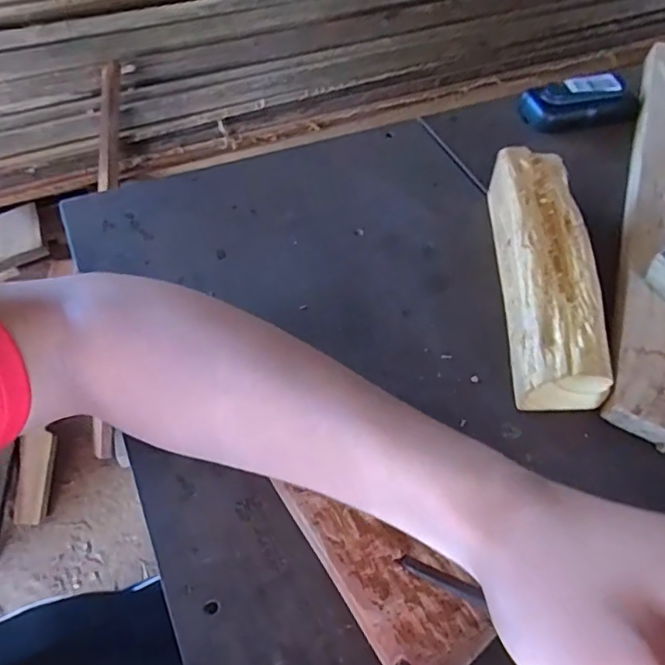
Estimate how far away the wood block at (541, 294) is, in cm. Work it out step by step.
Edge pixels: (526, 146), (561, 411)
Real span ≈ 18.6 cm
Span in pixels = √((561 − 526)² + (411 − 146)²) = 267 px
Focal length ≈ 560 px
Distance from the camera = focal length × real span ÷ span in pixels = 560 × 18.6 ÷ 267 = 39.0 cm
